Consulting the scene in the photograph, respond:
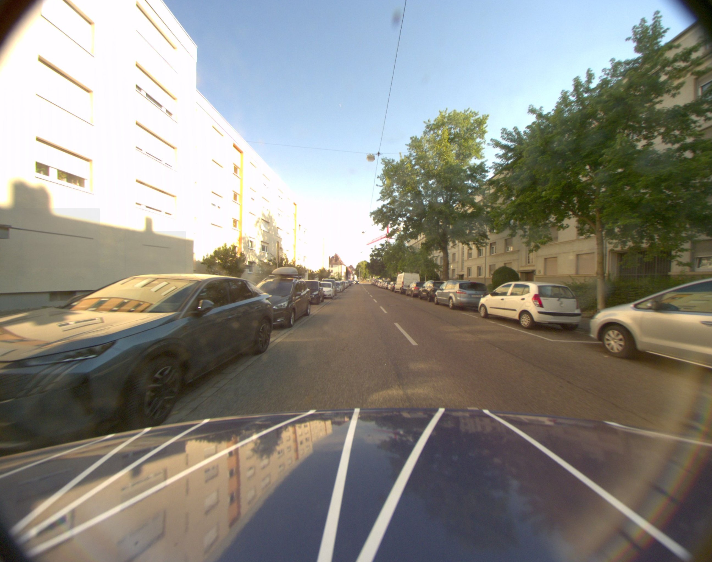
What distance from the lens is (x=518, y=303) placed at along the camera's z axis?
823 cm

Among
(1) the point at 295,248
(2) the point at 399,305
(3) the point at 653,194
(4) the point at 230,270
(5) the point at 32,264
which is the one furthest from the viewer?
(1) the point at 295,248

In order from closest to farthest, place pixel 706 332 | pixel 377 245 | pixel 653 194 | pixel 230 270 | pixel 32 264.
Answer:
pixel 706 332 → pixel 653 194 → pixel 32 264 → pixel 230 270 → pixel 377 245

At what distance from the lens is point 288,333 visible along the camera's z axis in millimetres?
8018

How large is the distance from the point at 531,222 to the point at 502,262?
72.4ft

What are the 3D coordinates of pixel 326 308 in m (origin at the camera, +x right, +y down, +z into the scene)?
(-1.78, 1.67, 15.02)

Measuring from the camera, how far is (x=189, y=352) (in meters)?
3.18

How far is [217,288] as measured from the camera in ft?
13.8

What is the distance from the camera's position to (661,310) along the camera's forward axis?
4270 millimetres

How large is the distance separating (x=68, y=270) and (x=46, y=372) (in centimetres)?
1136

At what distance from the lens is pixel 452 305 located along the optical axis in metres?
13.0

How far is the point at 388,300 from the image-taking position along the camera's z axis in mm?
19259

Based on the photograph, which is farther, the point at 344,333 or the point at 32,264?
the point at 32,264

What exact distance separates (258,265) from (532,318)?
88.3ft

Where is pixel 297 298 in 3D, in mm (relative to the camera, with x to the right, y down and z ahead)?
(-2079, 610, 8925)

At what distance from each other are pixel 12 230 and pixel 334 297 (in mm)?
18193

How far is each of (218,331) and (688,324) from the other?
726 centimetres

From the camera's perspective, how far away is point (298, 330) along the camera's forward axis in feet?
28.4

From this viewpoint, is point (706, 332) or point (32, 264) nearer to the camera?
point (706, 332)

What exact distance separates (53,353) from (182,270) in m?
15.0

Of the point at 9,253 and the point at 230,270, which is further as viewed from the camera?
the point at 230,270

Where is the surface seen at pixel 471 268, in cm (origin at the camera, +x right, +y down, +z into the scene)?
(1872, -205, 4021)

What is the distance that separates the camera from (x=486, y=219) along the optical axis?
27.3 meters
